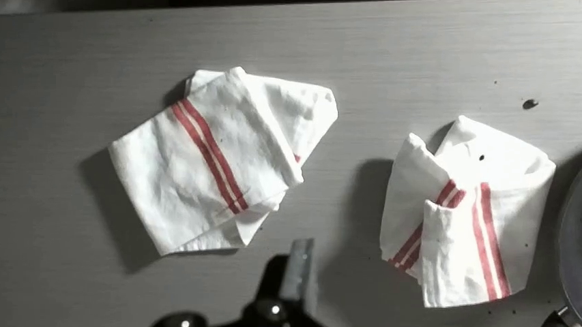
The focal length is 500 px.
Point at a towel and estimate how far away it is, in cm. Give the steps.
Location: (467, 192)
Opposite edges: (439, 307), (484, 125)
Apparent size = √((484 − 439)² + (307 − 125)²) = 187 px
Real size ≈ 19.8 cm
Depth = focal length × real size / apparent size = 500 × 19.8 / 187 = 52.9 cm
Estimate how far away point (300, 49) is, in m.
0.534
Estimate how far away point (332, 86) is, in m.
0.541
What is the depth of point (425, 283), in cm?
53.3
